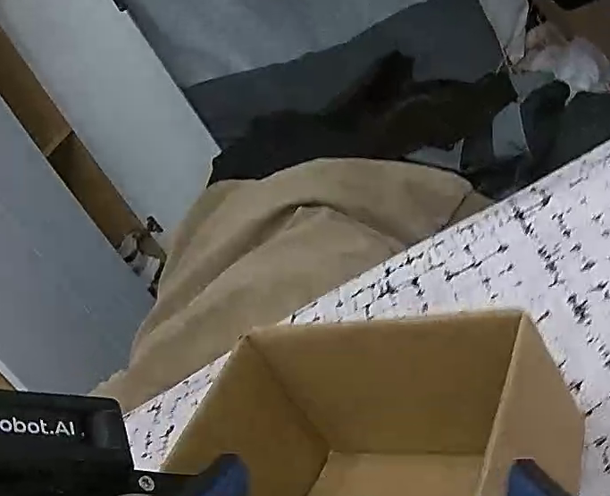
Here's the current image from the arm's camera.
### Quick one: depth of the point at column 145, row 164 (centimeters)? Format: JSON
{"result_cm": 190.5}

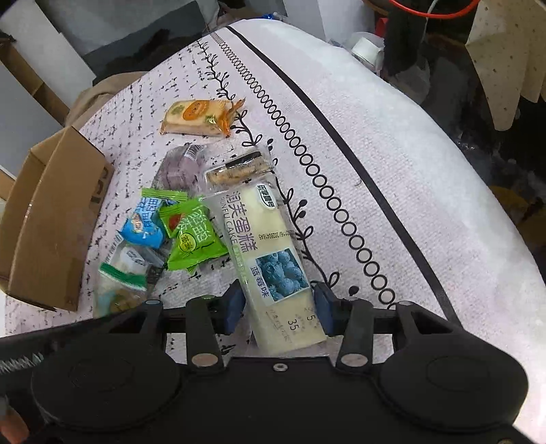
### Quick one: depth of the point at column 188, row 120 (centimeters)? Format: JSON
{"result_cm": 23.2}

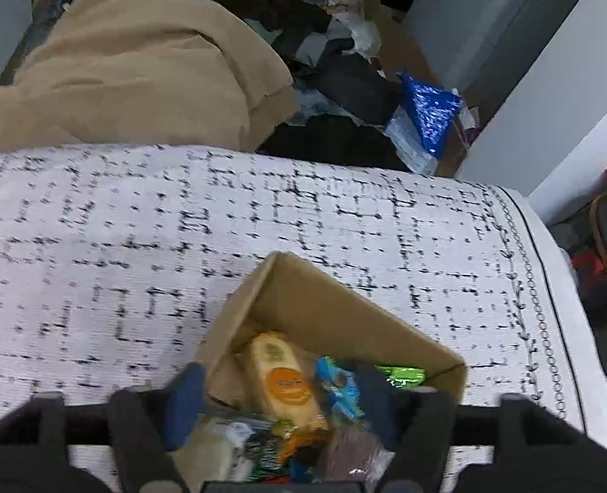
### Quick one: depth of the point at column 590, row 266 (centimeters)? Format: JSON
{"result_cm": 73.8}

